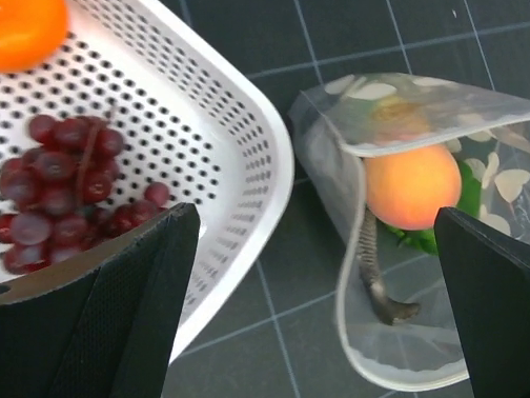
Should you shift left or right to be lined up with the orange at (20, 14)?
To grasp the orange at (20, 14), the jaws have to slide left.
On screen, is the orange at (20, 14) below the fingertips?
No.
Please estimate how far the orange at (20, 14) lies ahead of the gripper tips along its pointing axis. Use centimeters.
The forward distance from the fingertips along the tool axis to the orange at (20, 14) is 18.1 centimeters.
